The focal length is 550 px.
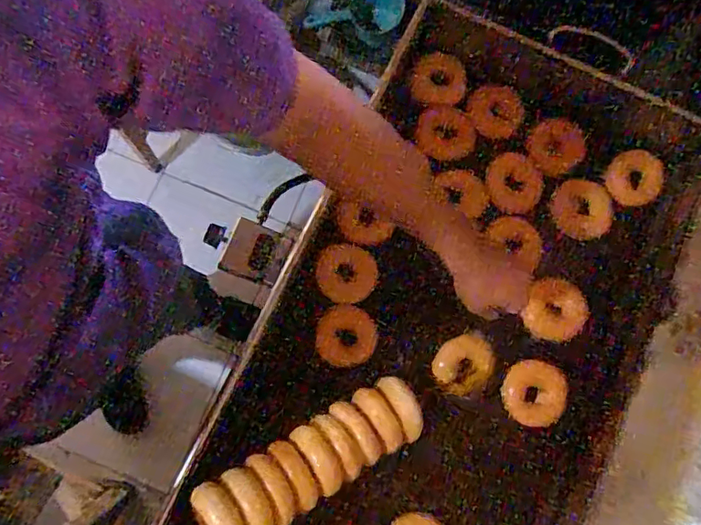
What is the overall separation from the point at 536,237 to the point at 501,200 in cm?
7.8

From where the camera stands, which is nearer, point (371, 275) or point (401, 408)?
point (401, 408)

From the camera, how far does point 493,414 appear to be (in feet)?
2.693

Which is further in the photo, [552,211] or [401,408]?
[552,211]

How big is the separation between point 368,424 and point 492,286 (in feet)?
0.974

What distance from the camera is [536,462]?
2.583ft

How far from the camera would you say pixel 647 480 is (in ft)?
2.373

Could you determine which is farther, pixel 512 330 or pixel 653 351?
pixel 512 330

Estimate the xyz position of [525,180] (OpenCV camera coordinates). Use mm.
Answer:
(271, -128, 859)

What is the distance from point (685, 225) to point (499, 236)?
0.806 ft

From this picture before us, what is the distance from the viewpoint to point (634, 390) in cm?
76.7

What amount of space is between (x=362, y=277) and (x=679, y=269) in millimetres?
438

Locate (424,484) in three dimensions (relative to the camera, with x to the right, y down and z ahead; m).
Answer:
(0.107, 0.321, 0.811)

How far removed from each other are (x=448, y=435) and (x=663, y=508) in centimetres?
27.4

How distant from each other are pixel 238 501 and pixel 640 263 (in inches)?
24.70

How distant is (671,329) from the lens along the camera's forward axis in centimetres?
76.5

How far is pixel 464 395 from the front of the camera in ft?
2.730

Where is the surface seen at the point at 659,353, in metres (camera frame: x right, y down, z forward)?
(0.417, 0.123, 0.766)

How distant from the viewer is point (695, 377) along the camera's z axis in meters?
0.730

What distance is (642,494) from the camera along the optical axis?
2.360 ft

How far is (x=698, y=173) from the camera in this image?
2.552ft
